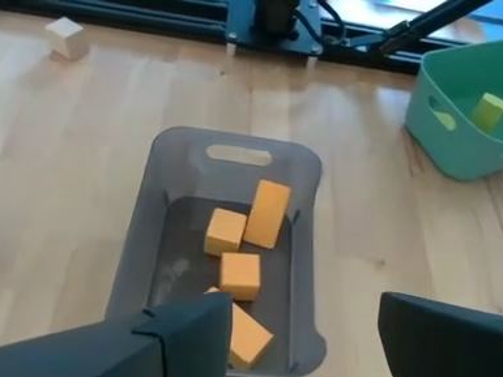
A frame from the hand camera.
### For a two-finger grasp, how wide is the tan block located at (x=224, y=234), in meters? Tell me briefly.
Probably around 0.029 meters.

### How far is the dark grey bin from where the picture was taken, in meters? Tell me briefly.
Approximately 0.406 meters.

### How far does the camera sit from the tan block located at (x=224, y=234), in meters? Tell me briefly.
Around 0.363 meters.

